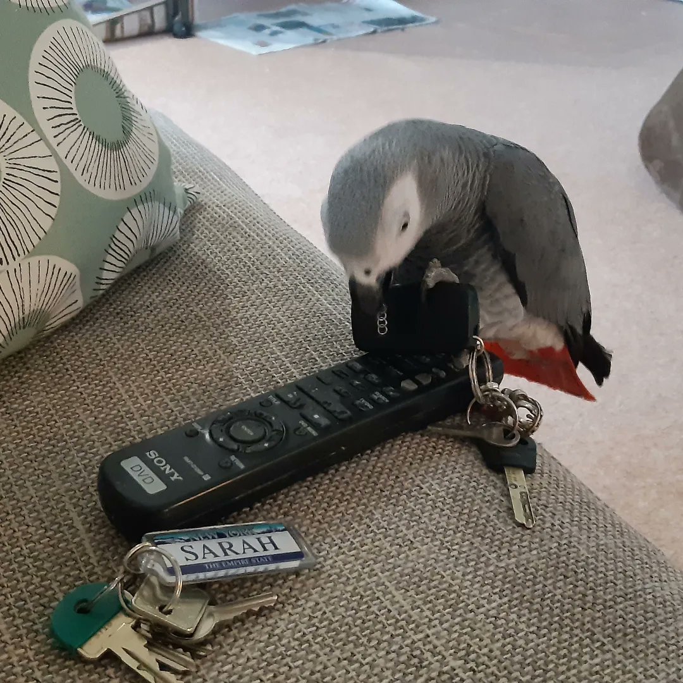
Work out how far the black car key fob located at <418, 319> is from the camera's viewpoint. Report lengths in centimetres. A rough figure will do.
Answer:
57 cm
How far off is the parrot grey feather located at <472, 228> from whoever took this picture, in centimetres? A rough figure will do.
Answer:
73 cm
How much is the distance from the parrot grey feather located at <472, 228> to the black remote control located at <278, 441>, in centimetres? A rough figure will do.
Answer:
29 cm
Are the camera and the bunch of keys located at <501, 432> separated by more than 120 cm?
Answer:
no
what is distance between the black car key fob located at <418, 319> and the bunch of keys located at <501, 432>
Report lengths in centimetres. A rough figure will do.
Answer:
8 cm
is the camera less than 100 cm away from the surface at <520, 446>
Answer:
yes
